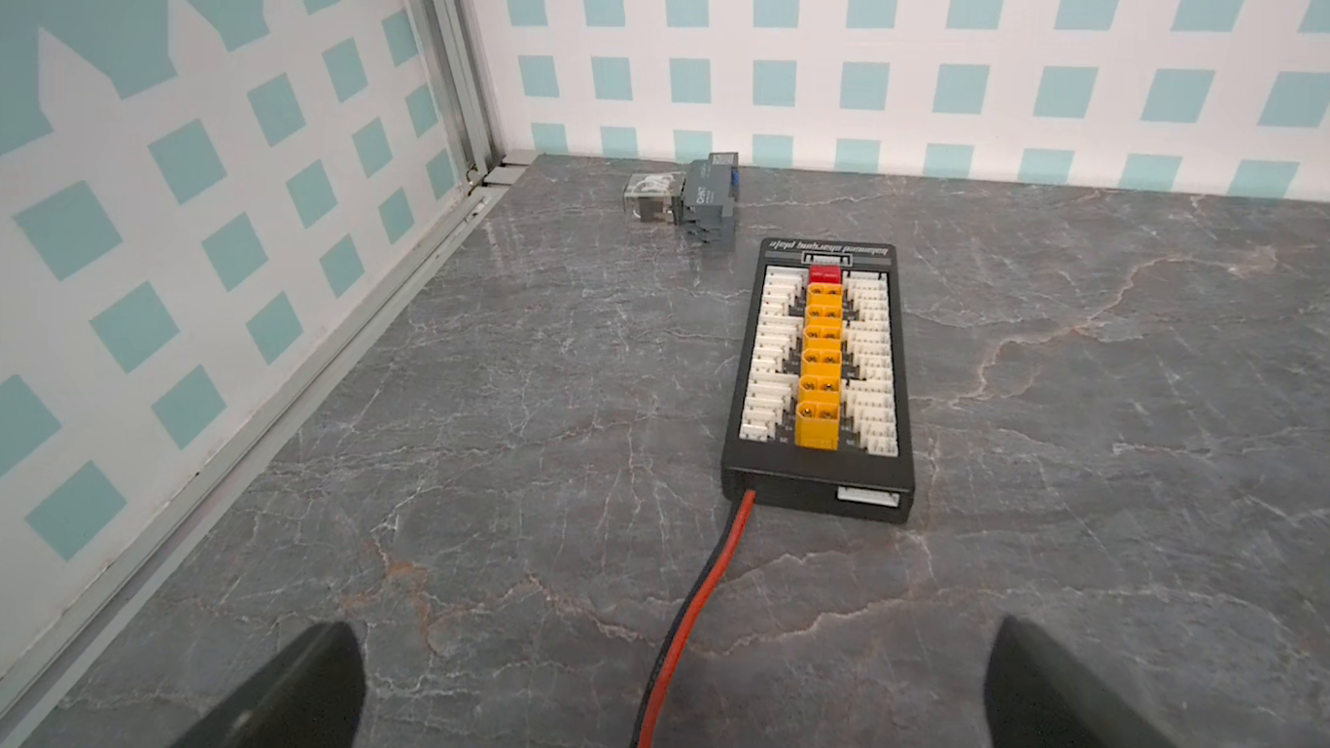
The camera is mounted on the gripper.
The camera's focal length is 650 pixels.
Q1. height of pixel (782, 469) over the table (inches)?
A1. 0.7

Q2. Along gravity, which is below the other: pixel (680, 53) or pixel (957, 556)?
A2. pixel (957, 556)

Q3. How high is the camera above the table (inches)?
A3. 8.2

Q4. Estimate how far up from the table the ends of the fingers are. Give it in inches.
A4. 4.3

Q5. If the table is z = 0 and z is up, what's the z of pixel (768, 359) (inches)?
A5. 0.7

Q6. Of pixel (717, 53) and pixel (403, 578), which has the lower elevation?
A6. pixel (403, 578)

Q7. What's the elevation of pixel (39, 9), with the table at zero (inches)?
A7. 6.1

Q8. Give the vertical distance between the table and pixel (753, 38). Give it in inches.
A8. 2.5

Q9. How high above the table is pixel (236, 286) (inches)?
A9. 0.7

